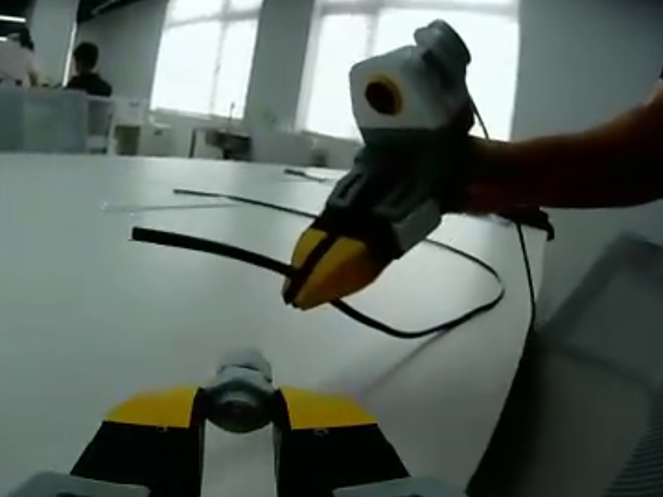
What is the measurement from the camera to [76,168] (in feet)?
2.52

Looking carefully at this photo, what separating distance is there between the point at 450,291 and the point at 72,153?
1155 mm

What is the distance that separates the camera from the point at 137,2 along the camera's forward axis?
442.2 centimetres

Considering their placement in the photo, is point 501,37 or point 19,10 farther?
point 19,10

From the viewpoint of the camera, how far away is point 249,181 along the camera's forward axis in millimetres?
1106

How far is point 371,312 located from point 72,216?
42.4cm

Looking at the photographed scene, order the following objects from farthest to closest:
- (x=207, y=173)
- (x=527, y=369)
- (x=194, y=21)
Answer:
(x=194, y=21) → (x=207, y=173) → (x=527, y=369)

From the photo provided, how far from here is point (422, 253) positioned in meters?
0.72

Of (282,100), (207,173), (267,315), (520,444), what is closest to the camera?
(520,444)

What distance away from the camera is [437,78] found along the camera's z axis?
222 mm

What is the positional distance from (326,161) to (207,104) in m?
1.68

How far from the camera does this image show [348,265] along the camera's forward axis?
212 mm

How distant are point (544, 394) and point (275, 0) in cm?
381.0

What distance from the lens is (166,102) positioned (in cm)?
422.1

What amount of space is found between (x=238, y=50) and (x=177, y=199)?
344.3 cm

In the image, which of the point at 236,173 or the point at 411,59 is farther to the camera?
the point at 236,173

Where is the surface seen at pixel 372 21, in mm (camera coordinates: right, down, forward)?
(418, -1775, 2740)

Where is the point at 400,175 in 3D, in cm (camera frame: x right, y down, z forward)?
(4.8, -4.8, 25.9)

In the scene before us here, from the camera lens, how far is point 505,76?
2.27 meters

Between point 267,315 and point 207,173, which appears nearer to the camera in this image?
point 267,315

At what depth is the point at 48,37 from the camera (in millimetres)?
4105

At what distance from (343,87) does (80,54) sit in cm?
226.4

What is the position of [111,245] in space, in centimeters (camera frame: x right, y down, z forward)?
(-25.5, 0.0, 40.5)
